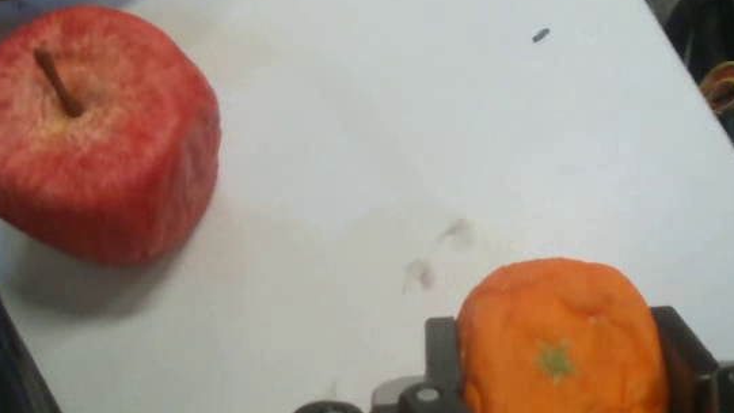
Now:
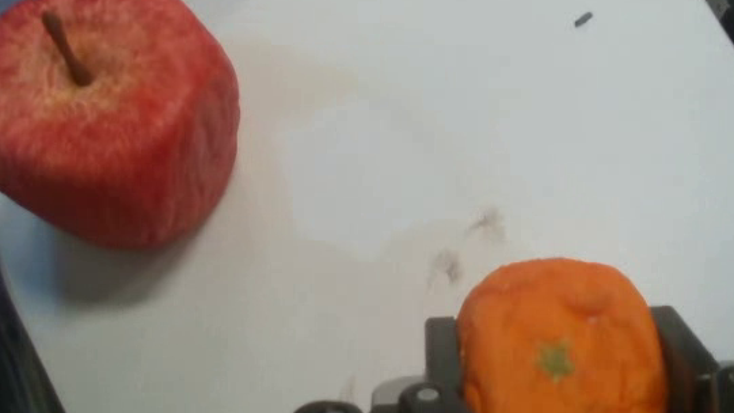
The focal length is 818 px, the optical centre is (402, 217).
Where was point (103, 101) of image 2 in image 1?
[95, 132]
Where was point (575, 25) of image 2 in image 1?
[533, 40]
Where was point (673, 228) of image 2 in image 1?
[627, 231]
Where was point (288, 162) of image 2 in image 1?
[267, 176]
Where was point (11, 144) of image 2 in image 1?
[11, 176]
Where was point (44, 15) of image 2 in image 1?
[35, 51]
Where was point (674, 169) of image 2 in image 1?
[627, 175]
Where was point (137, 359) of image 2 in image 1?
[131, 368]
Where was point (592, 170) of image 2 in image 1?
[552, 178]
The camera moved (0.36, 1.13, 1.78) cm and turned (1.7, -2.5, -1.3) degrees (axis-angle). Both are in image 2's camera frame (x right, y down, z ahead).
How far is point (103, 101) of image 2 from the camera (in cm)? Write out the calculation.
In image 1: (95, 132)
Lens distortion: small
With the camera's turn undone = (95, 132) rotated by (-1.7, 2.5, 1.3) degrees = (138, 151)
Disparity in y = 151 − 101 = 50 px
Pixels from centre = 151 − 217 = -66 px
Depth = (focal length × move down − pixels from centre × move ahead) / disparity = (818 × 1.13 − (-66) × 1.78) / 50 = (924.34 − (-117.48)) / 50 = 1041.82 / 50 = 20.8 cm
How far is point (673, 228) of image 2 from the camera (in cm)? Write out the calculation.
In image 1: (627, 231)
Lens distortion: small
With the camera's turn undone = (627, 231) rotated by (-1.7, 2.5, 1.3) degrees = (665, 261)
Disparity in y = 261 − 228 = 33 px
Pixels from centre = 261 − 217 = 44 px
Depth = (focal length × move down − pixels from centre × move ahead) / disparity = (818 × 1.13 − 44 × 1.78) / 33 = (924.34 − 78.32) / 33 = 846.02 / 33 = 25.6 cm
